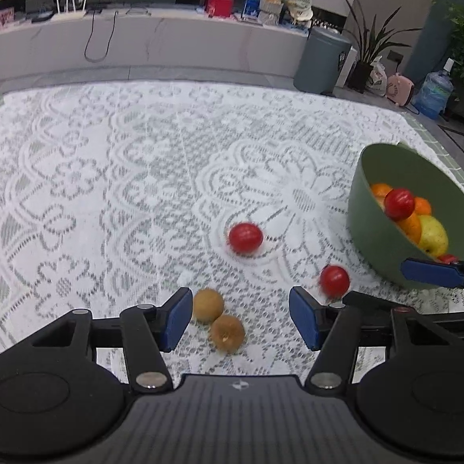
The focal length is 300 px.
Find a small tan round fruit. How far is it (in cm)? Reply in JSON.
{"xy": [226, 331], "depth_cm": 21.3}
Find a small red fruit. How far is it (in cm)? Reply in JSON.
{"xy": [334, 279], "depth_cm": 26.6}
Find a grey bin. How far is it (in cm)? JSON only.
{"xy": [325, 50], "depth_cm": 141.4}
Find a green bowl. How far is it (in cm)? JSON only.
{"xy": [396, 166], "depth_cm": 36.4}
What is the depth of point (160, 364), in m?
0.07
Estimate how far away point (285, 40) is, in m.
1.54
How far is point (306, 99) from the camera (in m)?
0.57
